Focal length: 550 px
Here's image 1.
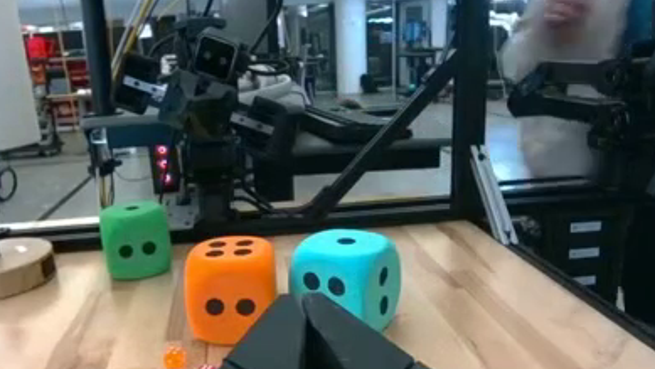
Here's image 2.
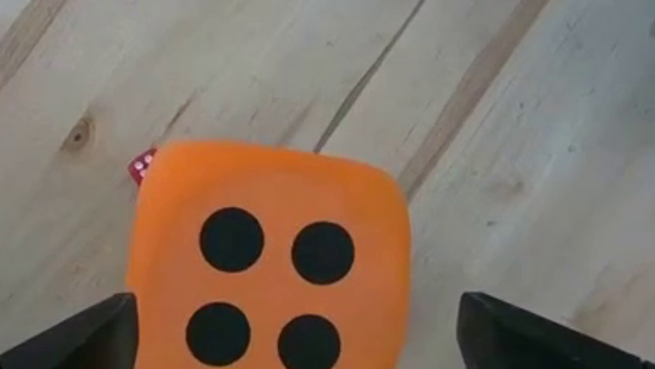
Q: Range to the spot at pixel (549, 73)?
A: about 251 millimeters
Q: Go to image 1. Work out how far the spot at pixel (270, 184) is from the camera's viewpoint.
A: about 1090 millimeters
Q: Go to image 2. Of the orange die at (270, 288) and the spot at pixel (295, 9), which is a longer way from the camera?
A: the spot at pixel (295, 9)
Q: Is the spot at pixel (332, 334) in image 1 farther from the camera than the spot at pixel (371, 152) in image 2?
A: no
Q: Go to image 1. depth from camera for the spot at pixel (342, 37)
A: about 4534 millimeters
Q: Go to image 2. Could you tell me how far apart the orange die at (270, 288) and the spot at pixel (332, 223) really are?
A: about 24 millimeters
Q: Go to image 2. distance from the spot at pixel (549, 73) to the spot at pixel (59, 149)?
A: about 209 millimeters
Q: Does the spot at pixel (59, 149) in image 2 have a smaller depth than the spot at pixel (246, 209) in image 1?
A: yes
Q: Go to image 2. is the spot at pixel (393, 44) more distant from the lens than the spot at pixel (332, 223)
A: yes
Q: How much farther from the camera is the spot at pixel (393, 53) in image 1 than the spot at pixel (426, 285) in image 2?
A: 4321 millimeters
